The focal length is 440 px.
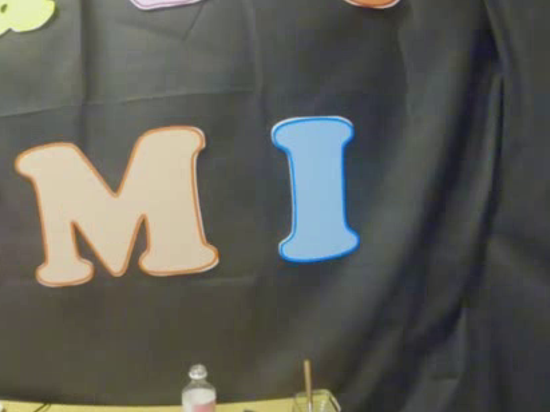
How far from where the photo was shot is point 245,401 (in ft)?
2.84

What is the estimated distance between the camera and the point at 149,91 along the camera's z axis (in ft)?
2.48

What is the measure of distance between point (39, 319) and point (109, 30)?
697 mm

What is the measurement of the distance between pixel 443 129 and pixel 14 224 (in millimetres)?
920

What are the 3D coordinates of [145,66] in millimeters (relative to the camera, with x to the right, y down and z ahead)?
(-227, -306, 749)

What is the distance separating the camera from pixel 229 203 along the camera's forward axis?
806 mm

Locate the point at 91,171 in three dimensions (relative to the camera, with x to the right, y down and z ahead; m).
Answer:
(-0.340, -0.078, 0.749)

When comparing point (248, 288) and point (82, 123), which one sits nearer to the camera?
point (82, 123)

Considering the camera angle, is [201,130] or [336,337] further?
[336,337]

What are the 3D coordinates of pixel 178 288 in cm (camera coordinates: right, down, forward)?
(-18.5, 18.3, 80.6)

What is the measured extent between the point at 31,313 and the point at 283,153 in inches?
25.13

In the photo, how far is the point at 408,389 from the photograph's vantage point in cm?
93.8

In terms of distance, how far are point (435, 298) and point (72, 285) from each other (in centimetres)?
79.2

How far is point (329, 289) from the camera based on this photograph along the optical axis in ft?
2.83

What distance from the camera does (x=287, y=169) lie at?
32.16 inches

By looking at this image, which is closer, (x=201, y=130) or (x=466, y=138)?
(x=201, y=130)

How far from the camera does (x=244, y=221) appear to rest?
0.81m

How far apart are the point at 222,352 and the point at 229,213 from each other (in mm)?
330

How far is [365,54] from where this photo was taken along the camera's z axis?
82.2 cm

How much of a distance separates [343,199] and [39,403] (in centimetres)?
85.3

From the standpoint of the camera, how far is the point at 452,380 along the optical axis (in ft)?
3.09
